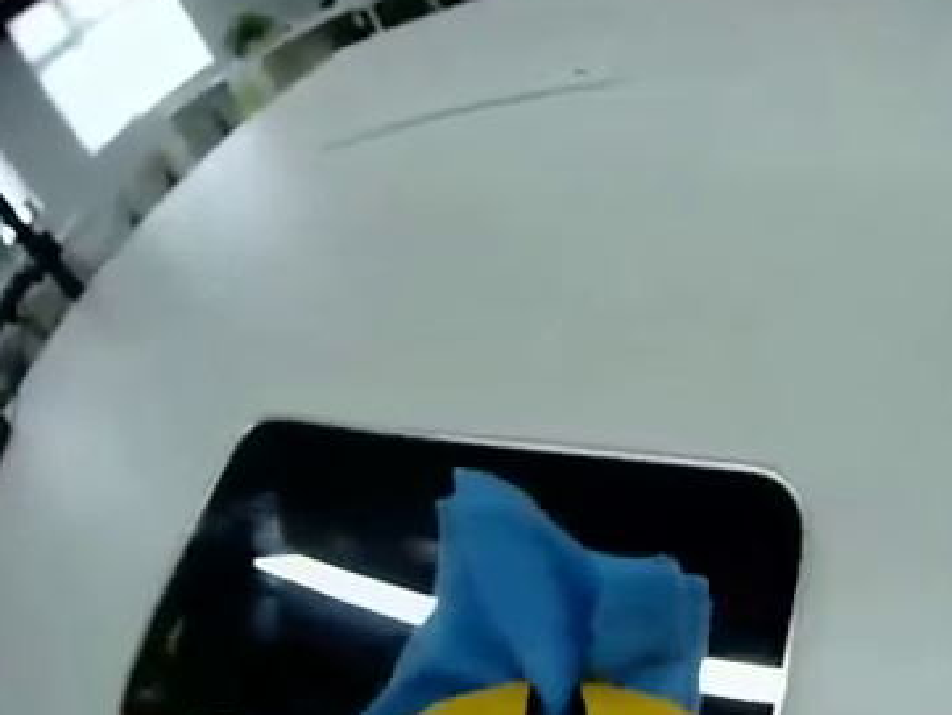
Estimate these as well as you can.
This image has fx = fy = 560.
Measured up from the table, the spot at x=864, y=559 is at 0 cm.
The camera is 14 cm above the table.
